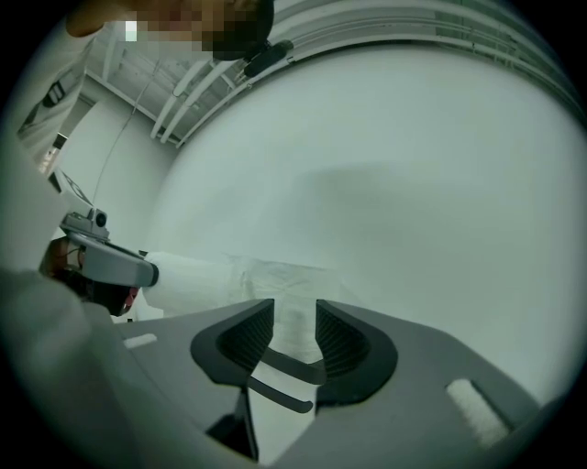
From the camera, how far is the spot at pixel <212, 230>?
~14.9 in
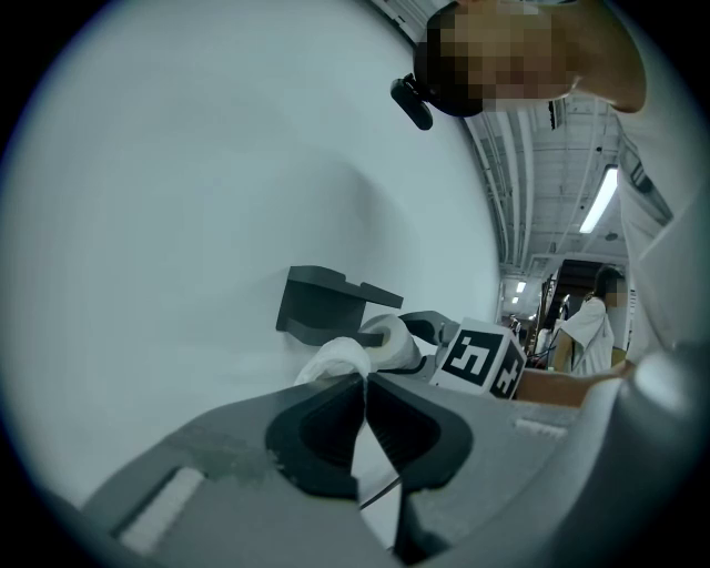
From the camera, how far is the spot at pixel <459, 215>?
~30.5 in
